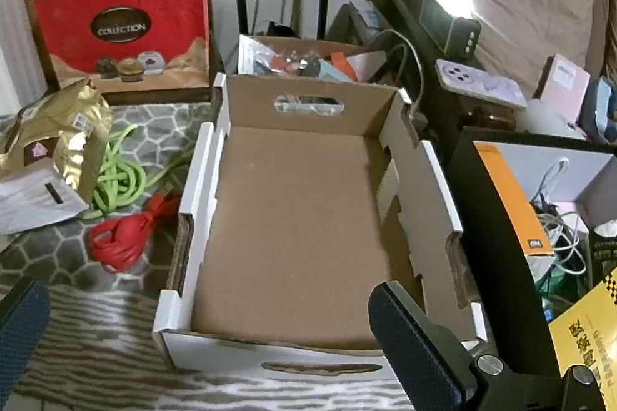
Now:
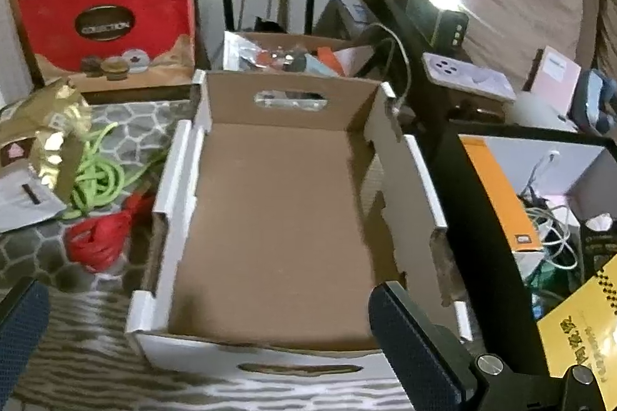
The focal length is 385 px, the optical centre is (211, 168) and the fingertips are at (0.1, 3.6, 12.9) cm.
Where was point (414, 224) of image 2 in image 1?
[430, 228]
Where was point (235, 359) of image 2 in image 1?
[257, 358]
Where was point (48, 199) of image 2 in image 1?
[71, 199]
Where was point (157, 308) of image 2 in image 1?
[182, 308]
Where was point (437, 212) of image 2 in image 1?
[454, 216]
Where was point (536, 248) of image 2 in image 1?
[547, 253]
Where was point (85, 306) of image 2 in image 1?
[107, 306]
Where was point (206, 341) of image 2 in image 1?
[228, 341]
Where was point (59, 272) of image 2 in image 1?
[79, 271]
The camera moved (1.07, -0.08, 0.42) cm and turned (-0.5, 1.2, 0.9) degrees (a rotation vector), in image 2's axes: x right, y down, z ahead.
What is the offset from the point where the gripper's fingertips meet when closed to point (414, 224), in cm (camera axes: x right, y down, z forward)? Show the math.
Match in image 1: (430, 228)
Lens distortion: too large to triangulate
Estimated depth ≈ 24.2 cm
Right of the camera ≈ 14.2 cm
Down from the camera ≈ 3.9 cm
Offset = (right, down, depth) - fingertips = (14.2, 3.9, 24.2) - (0.1, 3.6, 12.9) = (14.1, 0.3, 11.3) cm
Between the fingers? no
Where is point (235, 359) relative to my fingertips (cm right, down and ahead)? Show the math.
Match in image 1: (257, 358)
Lens distortion: too large to triangulate
Estimated depth ≈ 18.3 cm
Right of the camera ≈ 1.3 cm
Down from the camera ≈ 9.9 cm
Offset = (right, down, depth) - fingertips = (1.3, 9.9, 18.3) - (0.1, 3.6, 12.9) = (1.2, 6.3, 5.4) cm
Between the fingers? no
